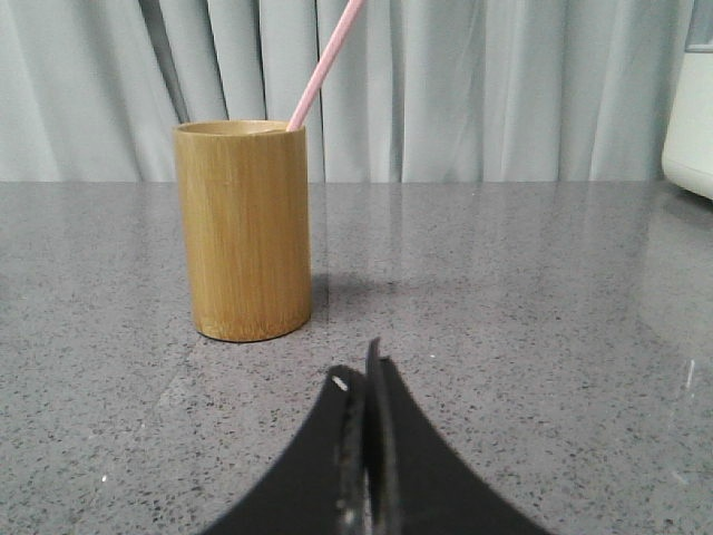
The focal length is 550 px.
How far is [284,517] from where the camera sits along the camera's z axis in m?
0.06

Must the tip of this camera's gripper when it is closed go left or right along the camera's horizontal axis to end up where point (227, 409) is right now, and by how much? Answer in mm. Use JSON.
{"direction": "left", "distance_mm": 67}

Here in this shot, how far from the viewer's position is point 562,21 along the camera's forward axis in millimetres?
668

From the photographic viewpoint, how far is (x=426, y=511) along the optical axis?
6.5 cm

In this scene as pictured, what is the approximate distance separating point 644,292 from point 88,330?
39.5 cm

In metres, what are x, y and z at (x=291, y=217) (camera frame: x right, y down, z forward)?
(-0.038, -0.023, 0.337)

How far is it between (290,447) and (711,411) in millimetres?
273

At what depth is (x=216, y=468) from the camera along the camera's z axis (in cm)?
24.3

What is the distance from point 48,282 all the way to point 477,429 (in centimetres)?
36.4

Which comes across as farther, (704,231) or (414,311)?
(704,231)

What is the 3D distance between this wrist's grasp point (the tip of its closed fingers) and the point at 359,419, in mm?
27

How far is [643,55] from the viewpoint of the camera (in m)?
0.67

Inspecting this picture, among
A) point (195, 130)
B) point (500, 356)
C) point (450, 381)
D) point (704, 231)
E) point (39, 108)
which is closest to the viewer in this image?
point (450, 381)

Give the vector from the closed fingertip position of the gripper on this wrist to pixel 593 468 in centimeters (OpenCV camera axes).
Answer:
(10.1, 6.0, 12.2)

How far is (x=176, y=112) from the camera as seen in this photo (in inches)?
29.52

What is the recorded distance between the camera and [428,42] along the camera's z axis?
2.249 feet

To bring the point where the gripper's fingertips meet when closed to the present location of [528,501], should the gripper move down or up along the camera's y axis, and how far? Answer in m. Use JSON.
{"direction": "down", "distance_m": 0.067}

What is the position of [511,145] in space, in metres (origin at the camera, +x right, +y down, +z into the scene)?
(0.209, -0.144, 0.726)

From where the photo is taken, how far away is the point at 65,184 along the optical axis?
0.79 m

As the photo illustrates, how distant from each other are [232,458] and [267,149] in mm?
165

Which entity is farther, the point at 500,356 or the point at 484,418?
the point at 500,356

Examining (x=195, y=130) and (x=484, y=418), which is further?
(x=195, y=130)

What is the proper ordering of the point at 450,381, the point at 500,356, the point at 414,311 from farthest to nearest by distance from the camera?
the point at 414,311
the point at 500,356
the point at 450,381

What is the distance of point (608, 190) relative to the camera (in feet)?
2.31

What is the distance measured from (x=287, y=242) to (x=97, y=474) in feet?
0.52

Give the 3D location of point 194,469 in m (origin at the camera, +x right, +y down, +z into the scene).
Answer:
(-0.070, 0.095, 0.243)

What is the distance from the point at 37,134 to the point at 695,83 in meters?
0.83
